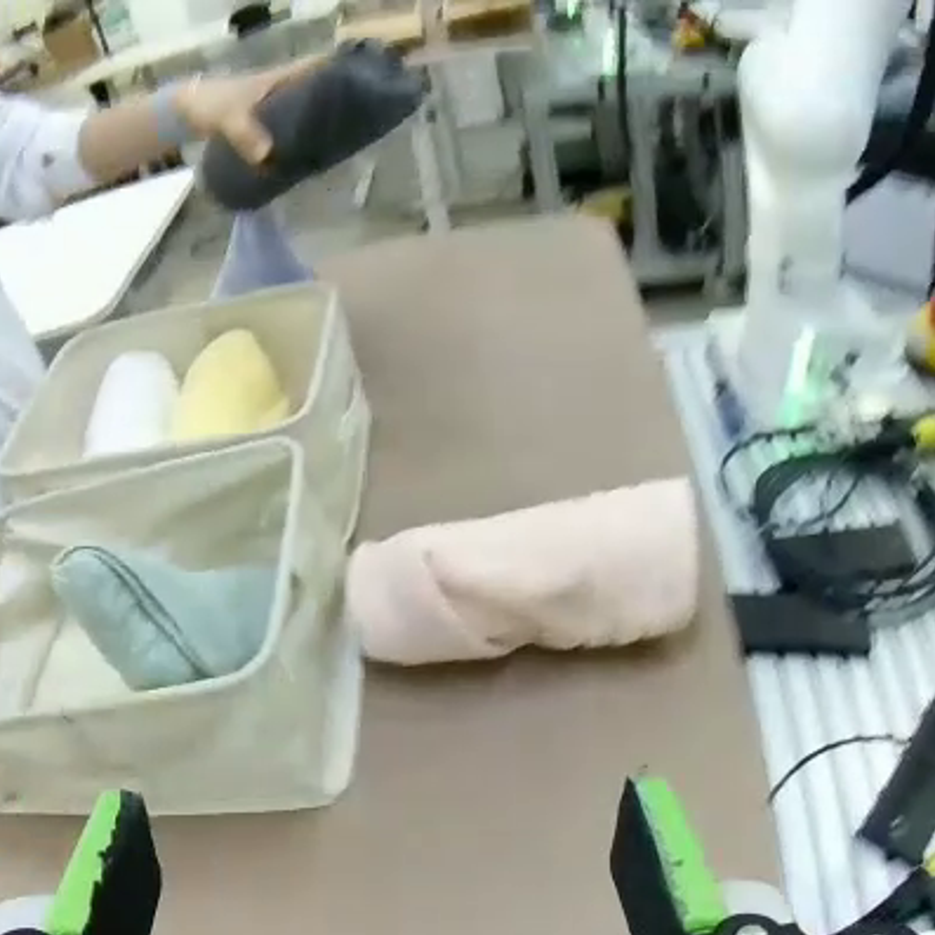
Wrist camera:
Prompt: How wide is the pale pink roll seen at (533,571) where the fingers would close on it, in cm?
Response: Around 9.1 centimetres across.

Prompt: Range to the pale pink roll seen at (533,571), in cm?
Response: Maybe 53.5 centimetres.

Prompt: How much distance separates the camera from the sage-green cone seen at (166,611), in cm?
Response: Around 48.2 centimetres.

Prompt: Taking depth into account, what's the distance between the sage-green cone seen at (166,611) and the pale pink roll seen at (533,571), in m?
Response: That's roughly 0.229 metres.

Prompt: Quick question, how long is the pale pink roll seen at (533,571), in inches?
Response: I'd say 9.4 inches.

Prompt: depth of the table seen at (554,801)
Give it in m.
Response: Its depth is about 0.508 metres.

